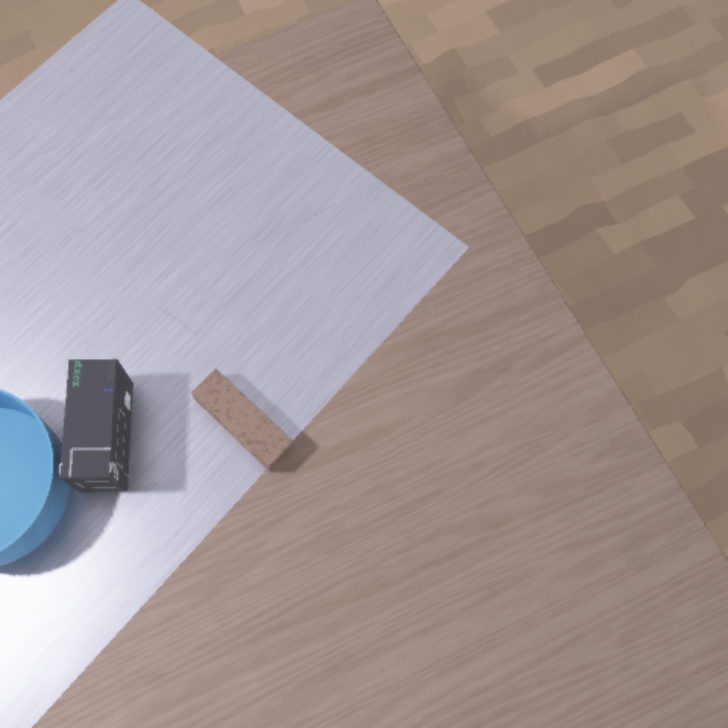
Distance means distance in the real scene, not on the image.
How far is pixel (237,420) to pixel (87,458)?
Approx. 4.1 inches

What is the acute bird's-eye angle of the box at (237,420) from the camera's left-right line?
Approx. 42°

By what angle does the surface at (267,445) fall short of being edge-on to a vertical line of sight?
Approx. 90°

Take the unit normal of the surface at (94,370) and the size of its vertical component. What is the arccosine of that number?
Approx. 0°

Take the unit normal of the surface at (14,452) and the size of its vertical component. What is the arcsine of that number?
Approx. 90°

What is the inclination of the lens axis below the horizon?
Approx. 71°

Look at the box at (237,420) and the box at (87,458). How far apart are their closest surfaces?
Approx. 1.8 inches

